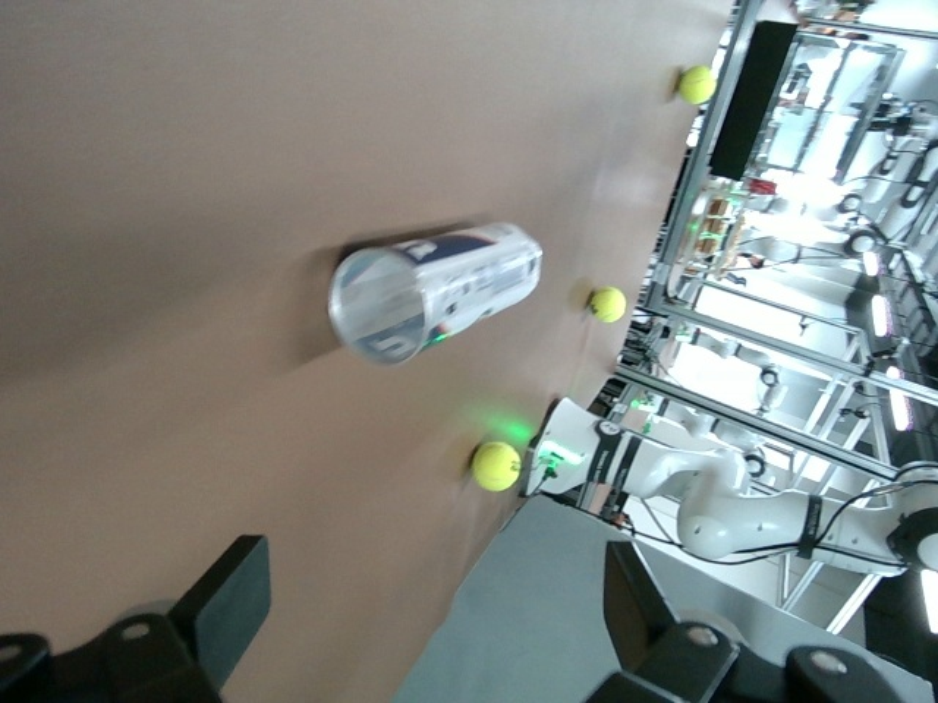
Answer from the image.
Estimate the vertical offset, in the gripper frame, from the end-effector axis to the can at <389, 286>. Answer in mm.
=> It's 90 millimeters up in the gripper's frame.
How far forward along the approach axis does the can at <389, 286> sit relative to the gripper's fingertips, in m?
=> 0.207 meters or so.
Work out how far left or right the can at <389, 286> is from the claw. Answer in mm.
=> I'd say 44 millimeters to the left.
